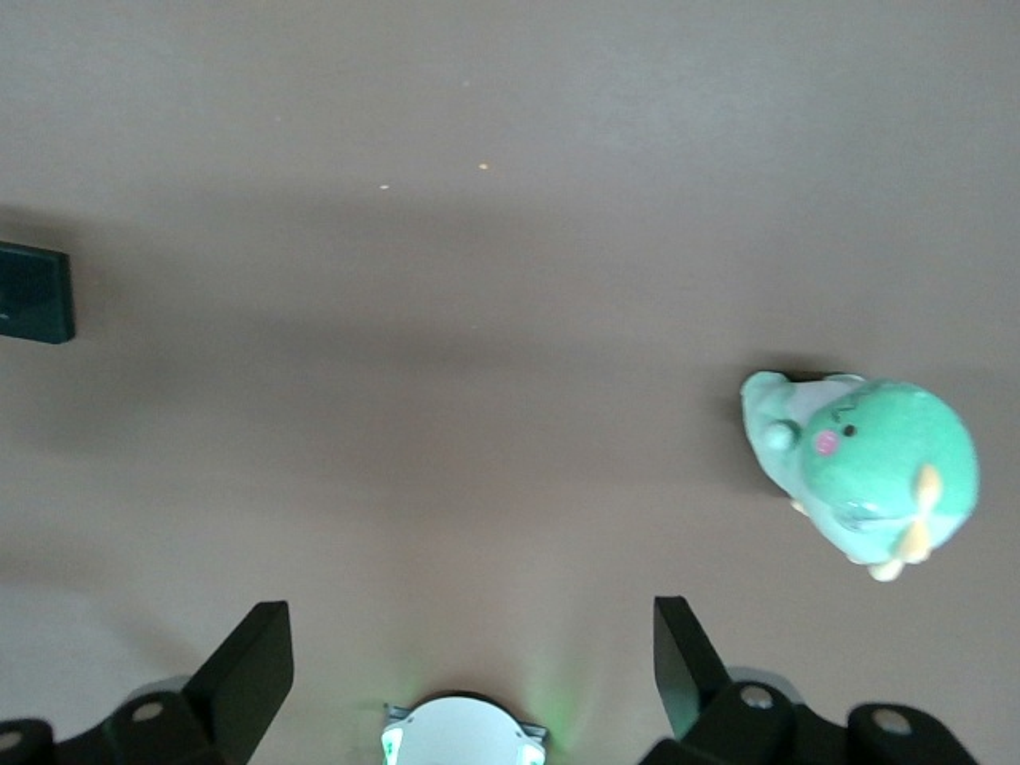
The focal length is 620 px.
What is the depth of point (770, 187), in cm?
48.4
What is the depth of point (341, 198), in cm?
51.2
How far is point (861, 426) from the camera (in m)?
0.39
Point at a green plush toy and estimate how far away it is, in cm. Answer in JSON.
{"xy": [872, 458], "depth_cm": 38.2}
